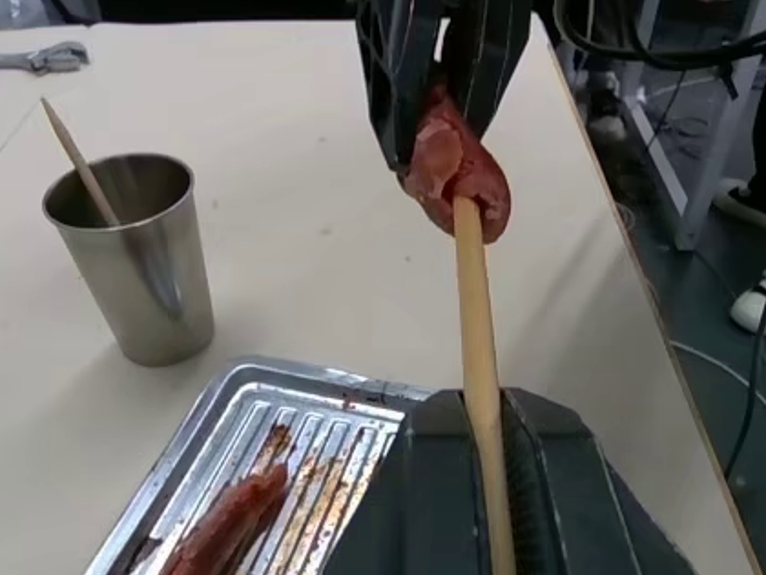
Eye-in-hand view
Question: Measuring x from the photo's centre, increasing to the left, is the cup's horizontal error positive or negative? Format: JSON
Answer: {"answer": "positive"}

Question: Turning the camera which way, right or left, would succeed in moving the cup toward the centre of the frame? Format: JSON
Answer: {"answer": "left"}

